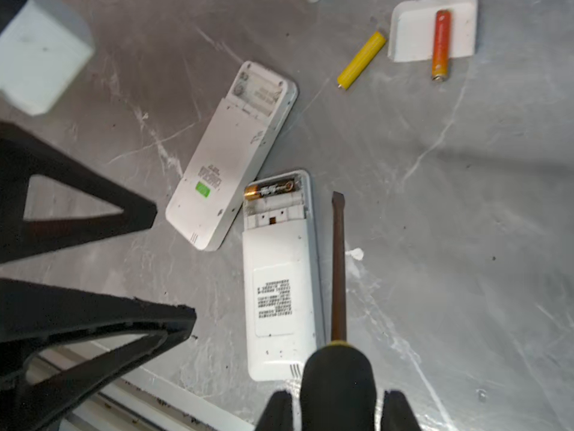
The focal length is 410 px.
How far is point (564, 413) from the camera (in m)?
0.204
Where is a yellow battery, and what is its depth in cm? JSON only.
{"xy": [361, 59], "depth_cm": 28.4}
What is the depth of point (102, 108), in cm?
41.7
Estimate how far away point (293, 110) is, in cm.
31.2
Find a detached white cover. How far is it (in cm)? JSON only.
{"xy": [411, 31], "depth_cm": 27.7}
